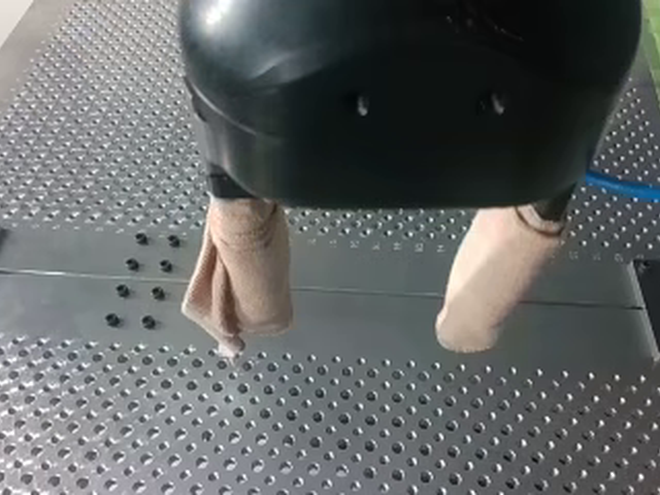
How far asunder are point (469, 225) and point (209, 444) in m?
0.31

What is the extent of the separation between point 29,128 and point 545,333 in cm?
56.9

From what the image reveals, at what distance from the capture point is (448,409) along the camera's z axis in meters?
0.47

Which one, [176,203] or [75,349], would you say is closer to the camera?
[75,349]

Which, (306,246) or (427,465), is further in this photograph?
(306,246)

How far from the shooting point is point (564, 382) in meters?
0.49

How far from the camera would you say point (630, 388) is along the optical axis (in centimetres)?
48.5

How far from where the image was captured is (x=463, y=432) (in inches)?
18.18

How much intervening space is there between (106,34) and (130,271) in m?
0.40

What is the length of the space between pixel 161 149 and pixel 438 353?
0.36 metres

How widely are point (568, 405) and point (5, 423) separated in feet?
1.39

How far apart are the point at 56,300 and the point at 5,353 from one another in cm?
5.9

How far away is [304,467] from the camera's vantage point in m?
0.45

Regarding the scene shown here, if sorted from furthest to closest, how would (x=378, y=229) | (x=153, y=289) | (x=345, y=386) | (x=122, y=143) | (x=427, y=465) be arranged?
(x=122, y=143), (x=378, y=229), (x=153, y=289), (x=345, y=386), (x=427, y=465)

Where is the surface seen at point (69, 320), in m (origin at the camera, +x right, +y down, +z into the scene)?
(-0.219, 0.062, 0.528)

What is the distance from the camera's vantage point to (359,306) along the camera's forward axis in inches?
21.13

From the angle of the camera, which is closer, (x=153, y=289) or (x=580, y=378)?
(x=580, y=378)

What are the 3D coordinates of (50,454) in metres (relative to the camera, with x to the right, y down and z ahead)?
(-0.202, 0.150, 0.452)

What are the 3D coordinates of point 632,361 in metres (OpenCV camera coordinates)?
(0.243, 0.092, 0.500)

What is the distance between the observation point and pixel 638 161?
65.4cm

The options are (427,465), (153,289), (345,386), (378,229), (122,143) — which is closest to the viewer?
(427,465)

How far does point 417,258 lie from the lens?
57.1 cm

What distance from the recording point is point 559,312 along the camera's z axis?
0.53 m
